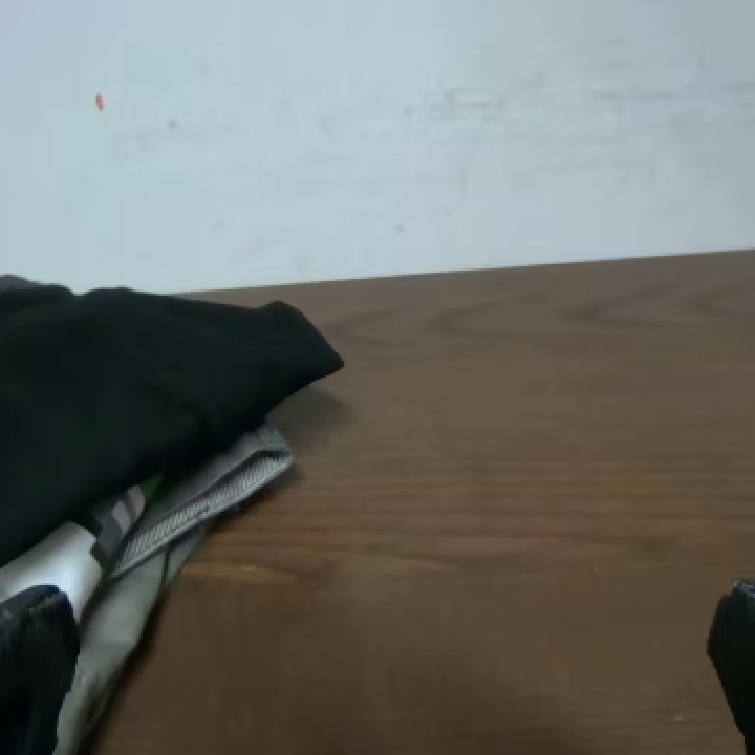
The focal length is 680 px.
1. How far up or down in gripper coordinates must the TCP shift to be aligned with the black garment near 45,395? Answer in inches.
The gripper's vertical error to the black garment near 45,395, expressed in its own frame, is 2.4 in down.
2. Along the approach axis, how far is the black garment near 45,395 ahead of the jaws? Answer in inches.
The forward offset of the black garment near 45,395 from the gripper's fingertips along the gripper's pointing direction is 7.3 in.
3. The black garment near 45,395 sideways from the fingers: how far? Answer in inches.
The side-to-side move that centers the gripper on the black garment near 45,395 is 5.9 in to the left.
